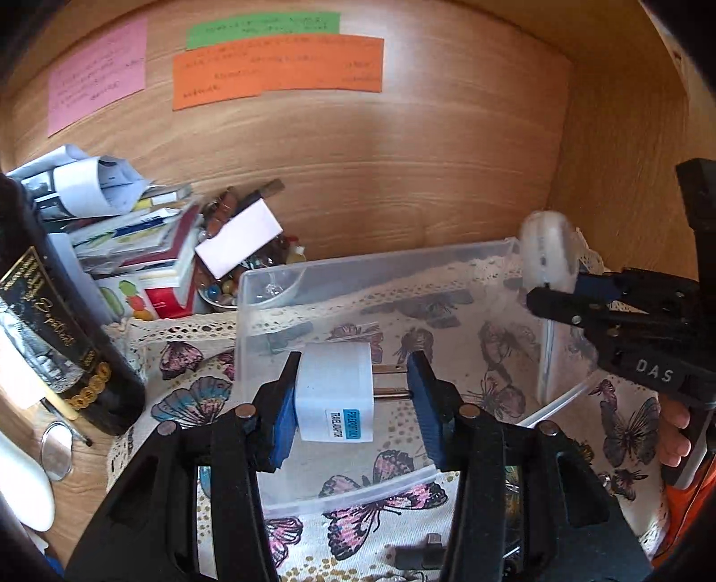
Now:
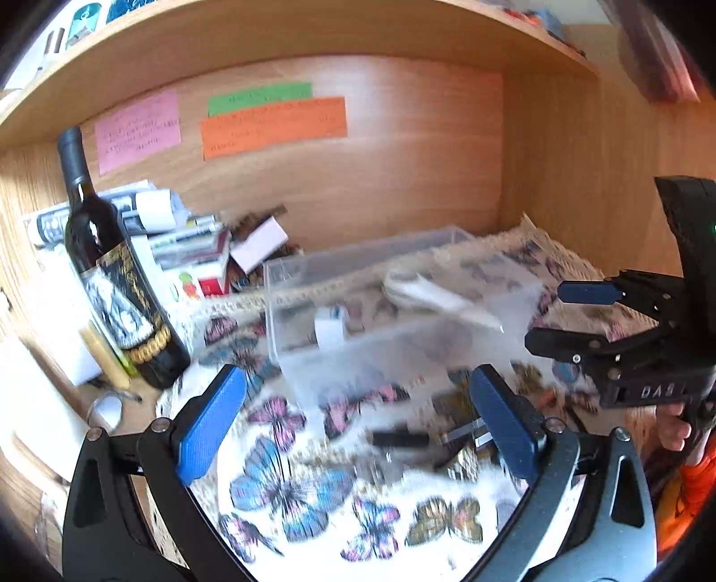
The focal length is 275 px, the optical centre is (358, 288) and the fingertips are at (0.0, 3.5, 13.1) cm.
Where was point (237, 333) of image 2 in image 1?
[202, 370]
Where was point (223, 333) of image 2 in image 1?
[185, 367]
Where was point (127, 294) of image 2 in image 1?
[41, 330]
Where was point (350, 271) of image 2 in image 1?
[364, 284]
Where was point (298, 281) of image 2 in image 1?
[290, 299]
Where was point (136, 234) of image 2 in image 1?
[61, 225]
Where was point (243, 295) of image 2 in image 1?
[210, 317]
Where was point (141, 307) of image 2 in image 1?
[63, 346]
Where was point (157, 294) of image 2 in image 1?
[90, 313]
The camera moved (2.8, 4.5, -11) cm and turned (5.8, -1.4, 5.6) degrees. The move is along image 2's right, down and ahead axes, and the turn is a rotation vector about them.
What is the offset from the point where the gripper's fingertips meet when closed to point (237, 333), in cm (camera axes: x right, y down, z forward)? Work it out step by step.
Match in image 1: (202, 370)
Lens distortion: too large to triangulate
Depth ~ 29.3 cm
Right of the camera ~ -14.0 cm
Down from the camera ~ 5.1 cm
Offset = (right, down, depth) - fingertips = (-14.0, 5.1, 29.3) - (0.0, 3.5, 13.1) = (-14.0, 1.6, 16.2) cm
Between the fingers? no
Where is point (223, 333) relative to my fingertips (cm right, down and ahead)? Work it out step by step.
Match in image 1: (185, 367)
Lens distortion: too large to triangulate
Depth ~ 29.2 cm
Right of the camera ~ -15.8 cm
Down from the camera ~ 5.2 cm
Offset = (right, down, depth) - fingertips = (-15.8, 5.2, 29.2) - (0.0, 3.5, 13.1) = (-15.8, 1.7, 16.1) cm
Between the fingers? no
